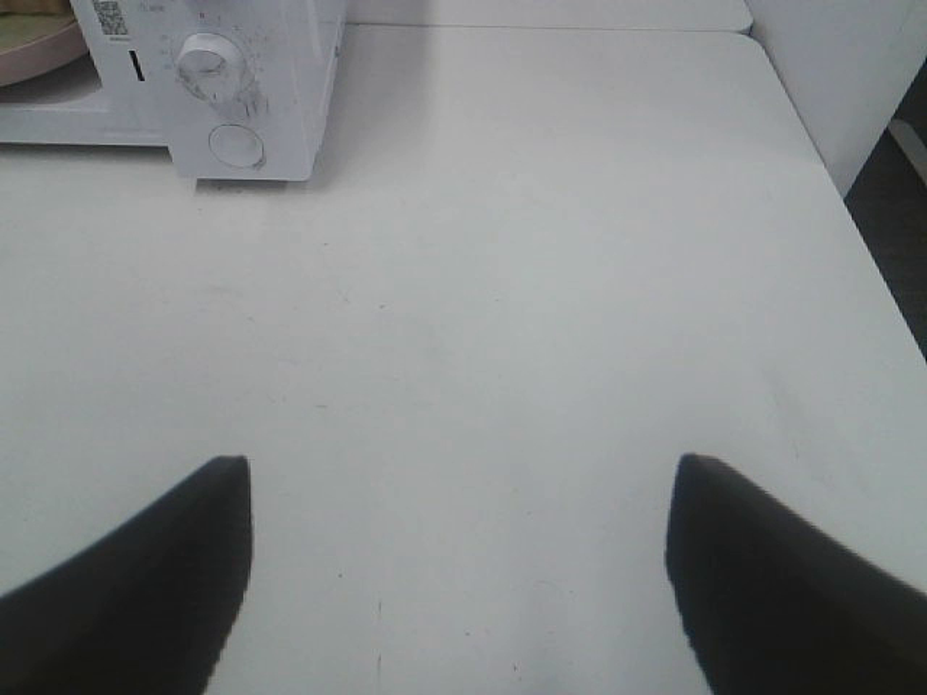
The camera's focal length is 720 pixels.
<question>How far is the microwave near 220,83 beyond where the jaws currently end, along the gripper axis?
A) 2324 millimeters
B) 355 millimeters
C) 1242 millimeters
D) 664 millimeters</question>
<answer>B</answer>
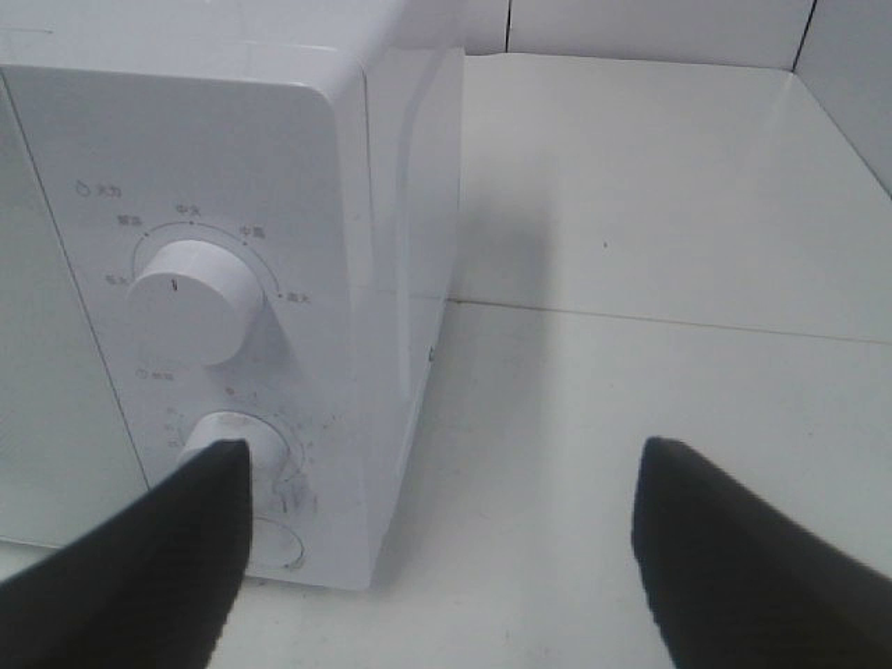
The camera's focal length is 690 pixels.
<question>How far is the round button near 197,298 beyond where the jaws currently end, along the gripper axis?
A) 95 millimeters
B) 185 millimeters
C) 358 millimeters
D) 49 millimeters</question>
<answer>A</answer>
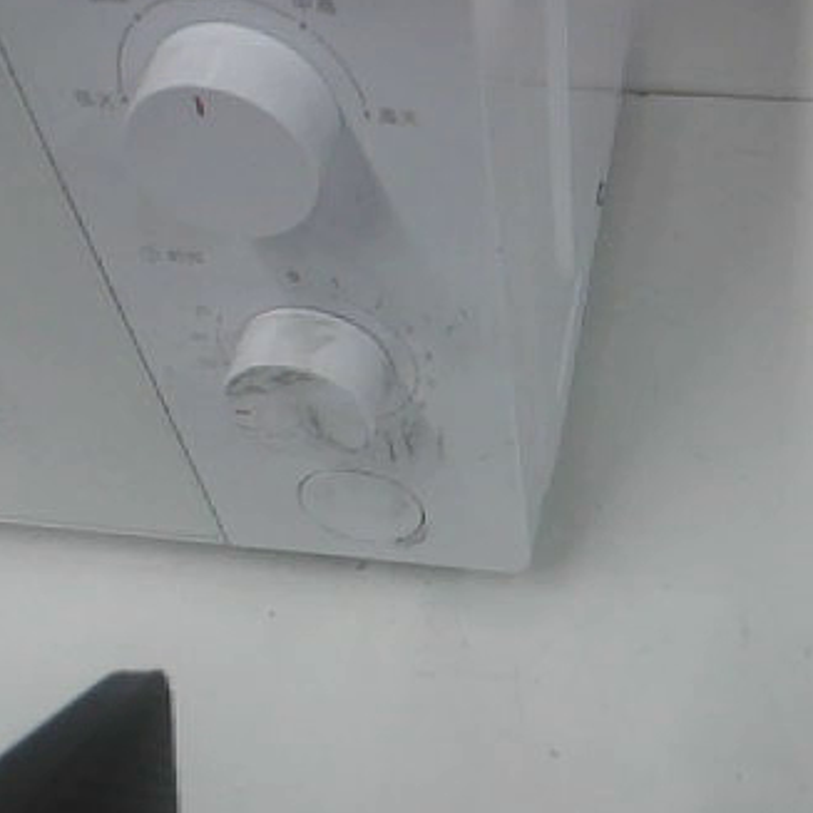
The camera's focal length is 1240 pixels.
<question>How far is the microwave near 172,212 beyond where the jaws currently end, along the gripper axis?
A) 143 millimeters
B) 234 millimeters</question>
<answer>A</answer>
